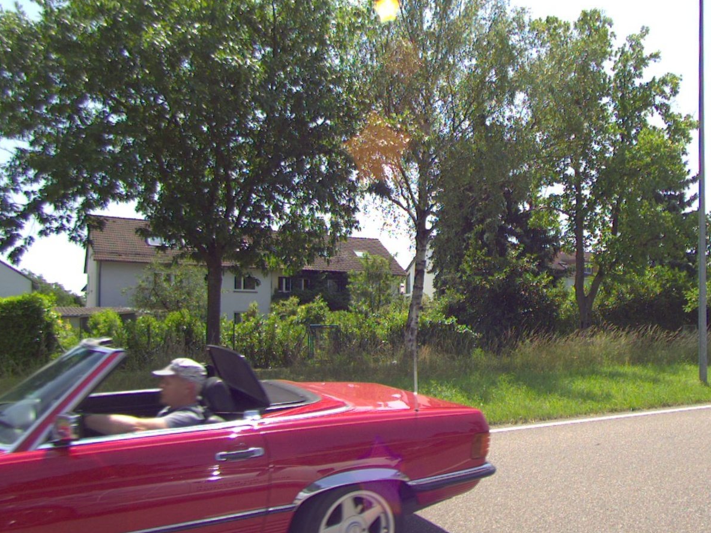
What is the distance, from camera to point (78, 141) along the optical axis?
34.2 feet

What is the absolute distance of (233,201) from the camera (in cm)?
1526

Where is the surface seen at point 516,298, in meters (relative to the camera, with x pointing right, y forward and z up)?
(6.53, 23.39, -1.25)

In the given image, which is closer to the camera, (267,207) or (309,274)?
(267,207)

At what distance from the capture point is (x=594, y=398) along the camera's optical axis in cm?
885

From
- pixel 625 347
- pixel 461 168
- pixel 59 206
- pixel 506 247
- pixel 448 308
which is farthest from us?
pixel 448 308

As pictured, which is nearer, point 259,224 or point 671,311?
point 259,224

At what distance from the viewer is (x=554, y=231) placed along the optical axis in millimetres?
25977

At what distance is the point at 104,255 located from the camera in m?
42.5

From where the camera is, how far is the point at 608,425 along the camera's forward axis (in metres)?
7.40

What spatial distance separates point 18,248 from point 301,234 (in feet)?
22.3

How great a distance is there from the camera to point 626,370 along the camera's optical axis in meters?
11.8

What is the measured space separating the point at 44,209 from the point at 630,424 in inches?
428

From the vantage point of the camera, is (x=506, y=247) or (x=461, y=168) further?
(x=506, y=247)

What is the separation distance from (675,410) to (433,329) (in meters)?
12.6

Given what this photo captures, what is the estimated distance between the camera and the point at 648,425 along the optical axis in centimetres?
726

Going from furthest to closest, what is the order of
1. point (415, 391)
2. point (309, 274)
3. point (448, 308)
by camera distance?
point (309, 274) → point (448, 308) → point (415, 391)

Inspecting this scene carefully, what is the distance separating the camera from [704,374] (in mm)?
11351

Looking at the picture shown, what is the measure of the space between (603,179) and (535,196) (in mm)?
2765

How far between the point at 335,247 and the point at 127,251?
1235 inches

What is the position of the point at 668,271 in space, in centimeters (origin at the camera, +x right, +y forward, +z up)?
(1453, 2645, -21)

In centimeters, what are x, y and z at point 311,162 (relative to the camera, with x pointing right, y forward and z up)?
(-87, 1230, 202)

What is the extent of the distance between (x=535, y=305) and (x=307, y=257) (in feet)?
33.6
